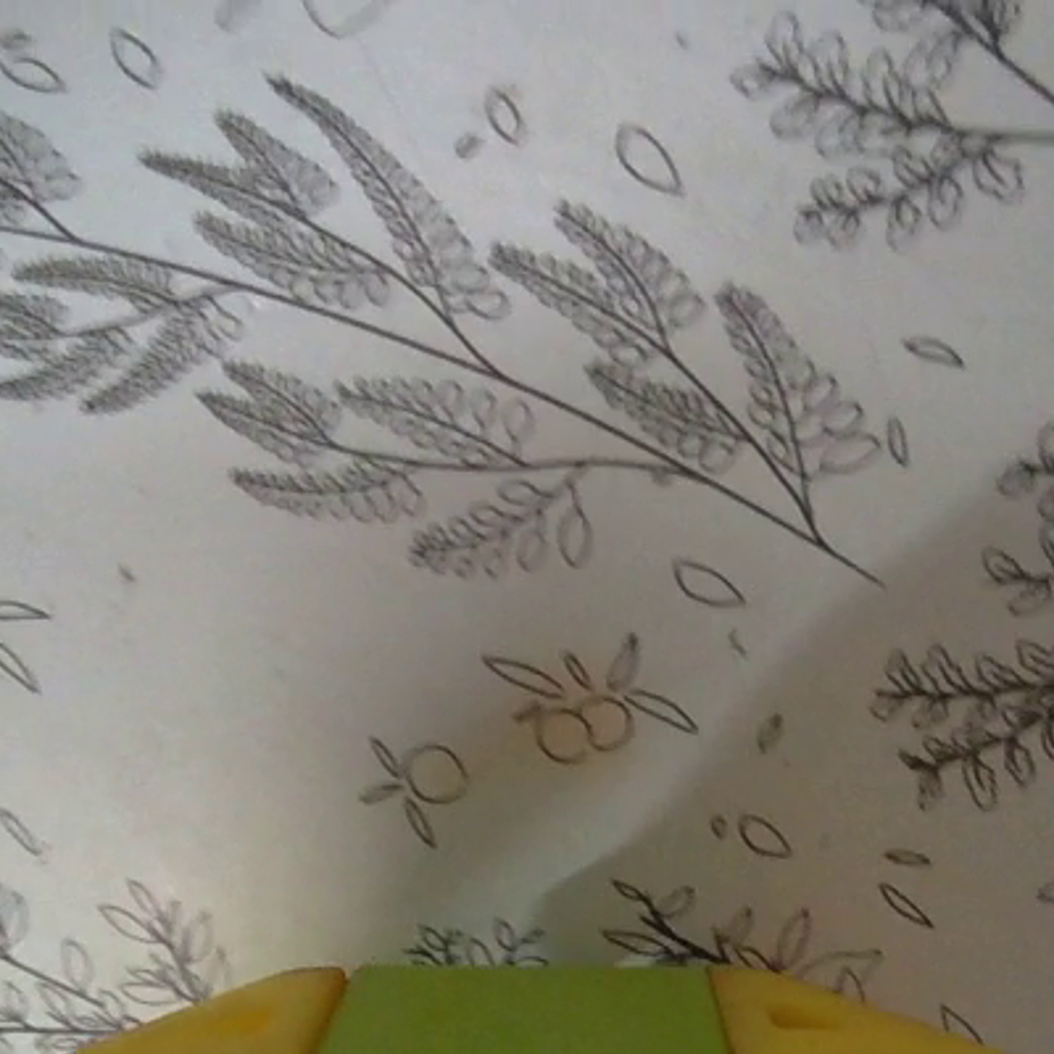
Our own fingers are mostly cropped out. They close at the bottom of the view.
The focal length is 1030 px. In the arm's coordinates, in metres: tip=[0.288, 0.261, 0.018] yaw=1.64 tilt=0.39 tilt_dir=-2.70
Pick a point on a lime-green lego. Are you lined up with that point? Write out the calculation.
Lime-green lego: at (520, 1034)
Where the gripper would land: (518, 1023)
Error right in the picture ≈ 0.002 m
Error up in the picture ≈ 0.005 m
Picture right, in the arm's axes = (cos(yaw), sin(yaw)) = (cos(1.64), sin(1.64)) = (-0.069, 0.998)
Picture up, in the arm's axes = (-sin(yaw), cos(yaw)) = (-0.998, -0.069)
Move = error right · picture right + error up · picture up = 0.002 · (-0.069, 0.998) + 0.005 · (-0.998, -0.069) = (-0.005, 0.002) m
Target = tip + move = (0.288, 0.261) + (-0.005, 0.002) = (0.283, 0.263) m
Distance to move = √((-0.005)² + 0.002²) = 0.005 m
Lined up (within 0.02 m)? 0.005 < 0.02, so yes
